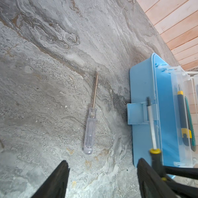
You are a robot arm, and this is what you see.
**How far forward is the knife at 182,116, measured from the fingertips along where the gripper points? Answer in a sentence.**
Counting only the direction the gripper points, the knife at 182,116 is ahead of the jaw tips by 189 millimeters.

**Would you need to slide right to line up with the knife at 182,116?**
yes

